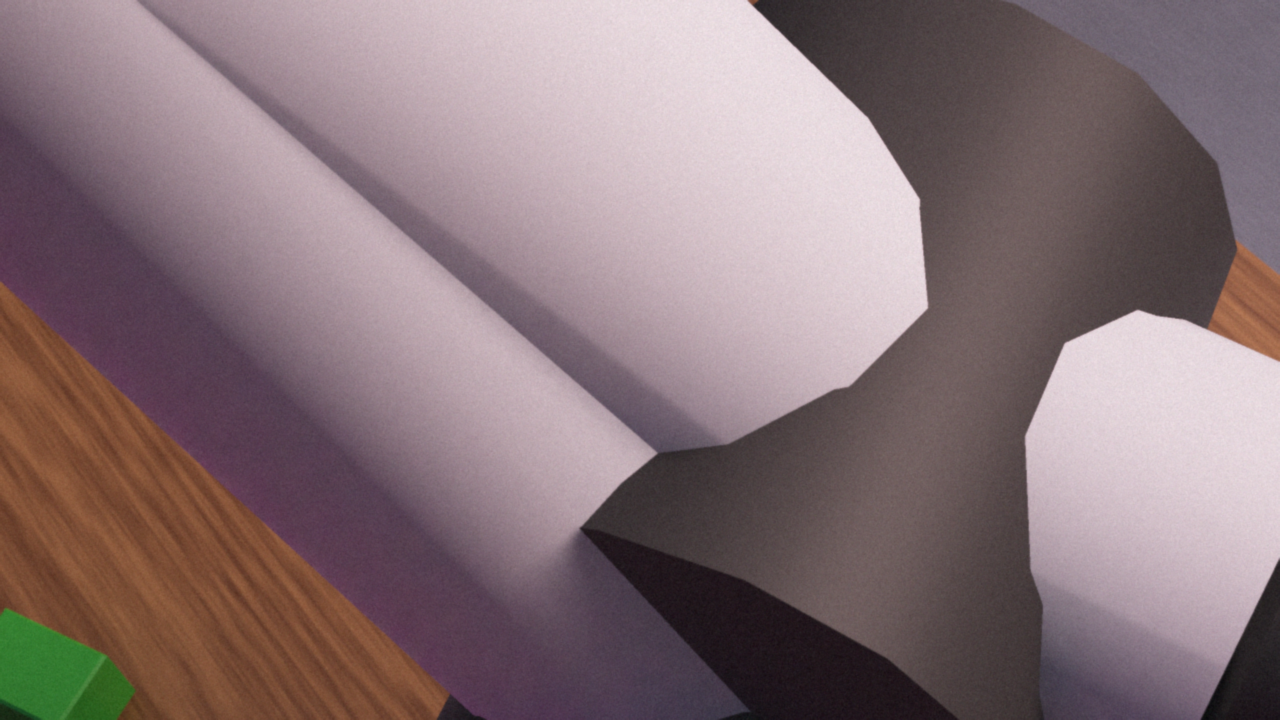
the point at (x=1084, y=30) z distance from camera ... 181.2cm
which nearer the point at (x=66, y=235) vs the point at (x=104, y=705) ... the point at (x=66, y=235)
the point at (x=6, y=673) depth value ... 57.6cm
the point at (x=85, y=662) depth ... 57.4cm
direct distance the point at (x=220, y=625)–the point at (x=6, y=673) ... 5.9cm
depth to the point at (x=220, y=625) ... 60.2cm
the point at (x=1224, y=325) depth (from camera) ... 60.8cm
